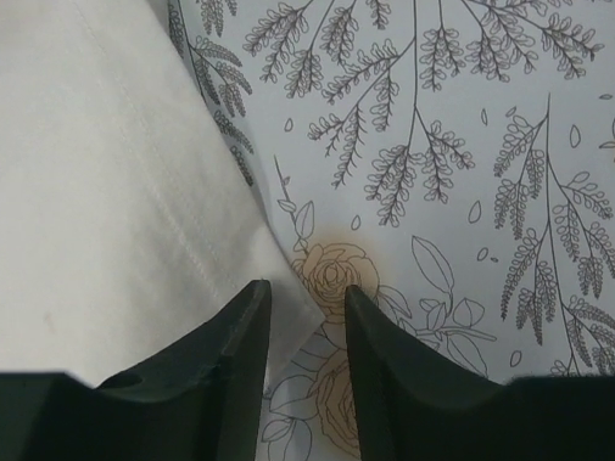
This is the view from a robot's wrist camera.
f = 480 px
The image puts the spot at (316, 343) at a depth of 6.1 inches.
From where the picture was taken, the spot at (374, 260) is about 6.0 inches away.
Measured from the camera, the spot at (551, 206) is 5.7 inches away.
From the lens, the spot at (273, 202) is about 6.1 inches away.
